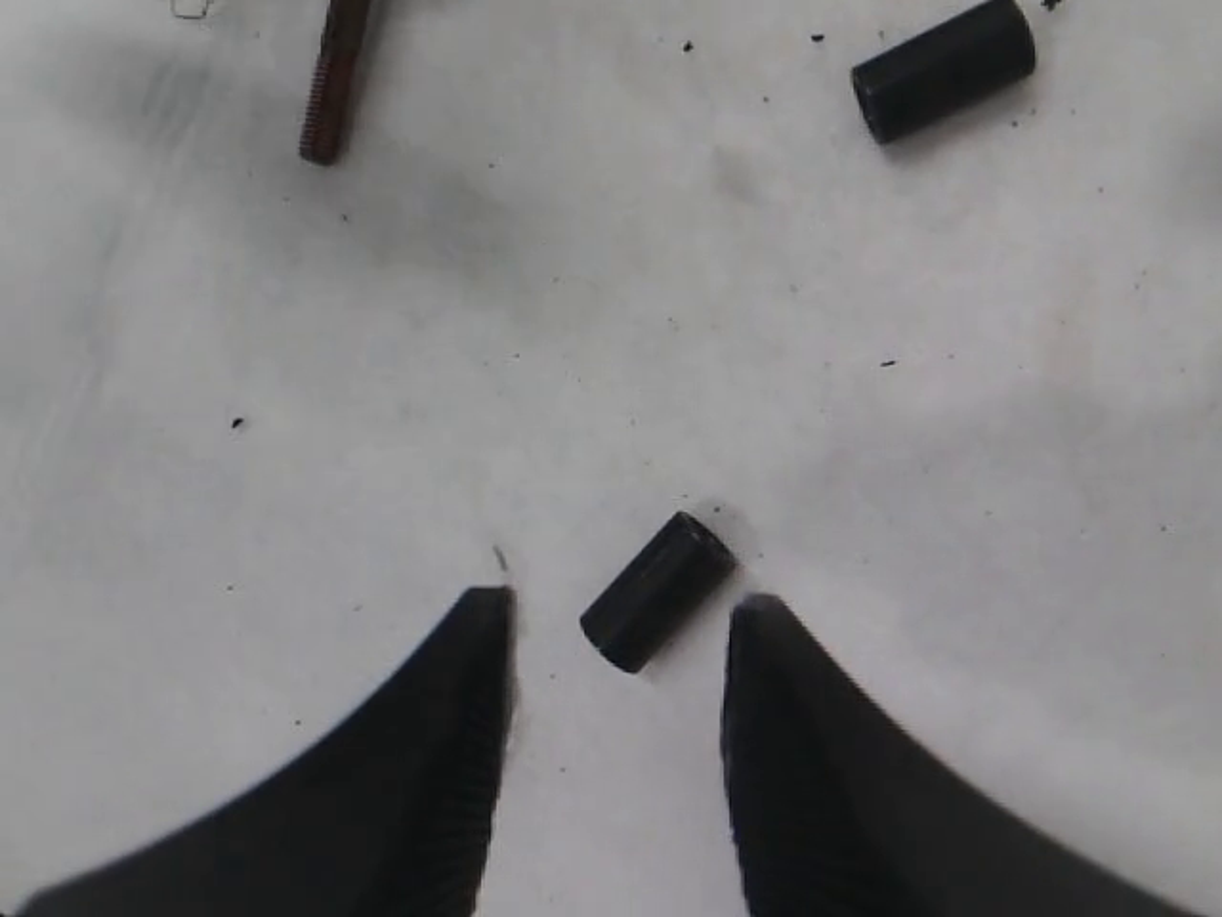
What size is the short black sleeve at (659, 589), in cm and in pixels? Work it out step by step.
Actual size ≈ 3.6 cm
Edge pixels: (600, 652), (713, 533)
Apparent size = √((713 − 600)² + (652 − 533)²) = 164 px
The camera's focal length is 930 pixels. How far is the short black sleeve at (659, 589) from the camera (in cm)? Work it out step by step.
Depth = focal length × actual size / apparent size = 930 × 3.6 / 164 = 20.4 cm
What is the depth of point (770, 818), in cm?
10.2
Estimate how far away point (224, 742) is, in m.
0.243
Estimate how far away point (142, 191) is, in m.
0.268
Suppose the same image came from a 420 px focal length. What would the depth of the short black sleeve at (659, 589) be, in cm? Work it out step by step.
Depth = focal length × actual size / apparent size = 420 × 3.6 / 164 = 9.2 cm
